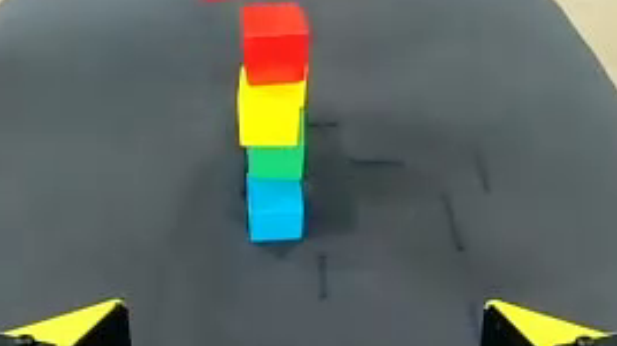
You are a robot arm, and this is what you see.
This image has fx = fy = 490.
With an aperture of 1.2 cm, is the gripper wide enough for the red cube seen at column 275, row 28? Write 1 for yes and 0 for no.
Answer:
0
Express, in the camera's frame, the shift needed to bring the red cube seen at column 275, row 28 to the location of the yellow cube seen at column 270, row 109: left/right, up/down, forward/back.
Answer:
left 0.3 cm, down 3.8 cm, forward 1.2 cm
quick one: in the image, would the blue cube seen at column 275, row 201 go down or up to get to the red cube seen at column 275, row 28?
Answer:
up
